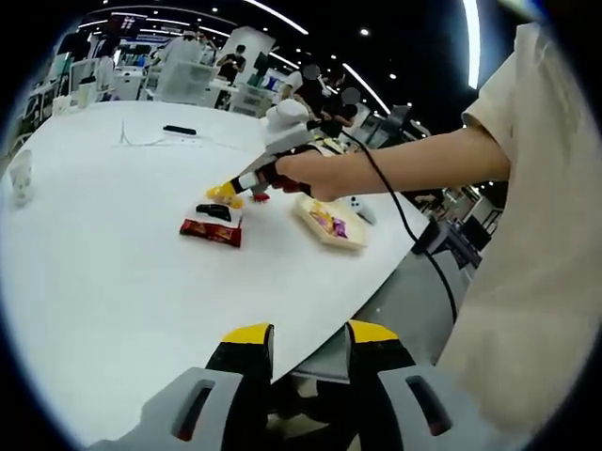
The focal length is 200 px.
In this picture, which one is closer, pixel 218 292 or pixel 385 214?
pixel 218 292

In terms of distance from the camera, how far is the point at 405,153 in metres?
0.219

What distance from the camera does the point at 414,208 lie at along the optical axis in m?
1.487

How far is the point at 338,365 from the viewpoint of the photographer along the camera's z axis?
216 mm

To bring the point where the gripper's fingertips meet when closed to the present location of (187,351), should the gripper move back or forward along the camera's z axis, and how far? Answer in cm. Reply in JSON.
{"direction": "forward", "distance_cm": 2.7}

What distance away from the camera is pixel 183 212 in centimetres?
28.9

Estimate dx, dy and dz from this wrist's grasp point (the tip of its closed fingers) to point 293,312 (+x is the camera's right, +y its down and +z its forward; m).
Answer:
(-0.016, 0.063, 0.137)

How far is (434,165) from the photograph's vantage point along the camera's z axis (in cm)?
20.4

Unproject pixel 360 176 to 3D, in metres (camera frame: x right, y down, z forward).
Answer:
(0.072, -0.071, 0.248)

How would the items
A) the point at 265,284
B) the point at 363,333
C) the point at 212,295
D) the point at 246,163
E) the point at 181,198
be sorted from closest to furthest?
the point at 363,333, the point at 212,295, the point at 265,284, the point at 181,198, the point at 246,163

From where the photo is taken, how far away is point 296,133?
10.14 inches

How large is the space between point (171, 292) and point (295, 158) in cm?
24.0

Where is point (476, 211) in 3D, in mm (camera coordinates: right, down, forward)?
(3906, -432, 3320)

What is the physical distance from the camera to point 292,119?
246 millimetres

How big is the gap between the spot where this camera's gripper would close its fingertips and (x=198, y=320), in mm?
143

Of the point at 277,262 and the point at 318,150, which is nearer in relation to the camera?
the point at 318,150

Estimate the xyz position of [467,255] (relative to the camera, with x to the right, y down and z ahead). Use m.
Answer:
(2.333, 0.354, 2.184)

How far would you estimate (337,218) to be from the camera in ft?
1.648

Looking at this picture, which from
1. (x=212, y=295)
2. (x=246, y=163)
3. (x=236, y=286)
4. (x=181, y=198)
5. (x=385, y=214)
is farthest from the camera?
(x=385, y=214)

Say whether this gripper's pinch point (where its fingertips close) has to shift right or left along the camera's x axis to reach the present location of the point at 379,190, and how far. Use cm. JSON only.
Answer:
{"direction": "right", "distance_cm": 10.2}

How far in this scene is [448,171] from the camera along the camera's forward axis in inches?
7.82

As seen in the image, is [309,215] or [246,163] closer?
[309,215]

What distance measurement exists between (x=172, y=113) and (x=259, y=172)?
73.3 centimetres

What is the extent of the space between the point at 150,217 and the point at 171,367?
0.730ft

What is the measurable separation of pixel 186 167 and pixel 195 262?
267mm

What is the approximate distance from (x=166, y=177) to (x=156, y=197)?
0.076 meters

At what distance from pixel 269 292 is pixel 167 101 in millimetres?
1829
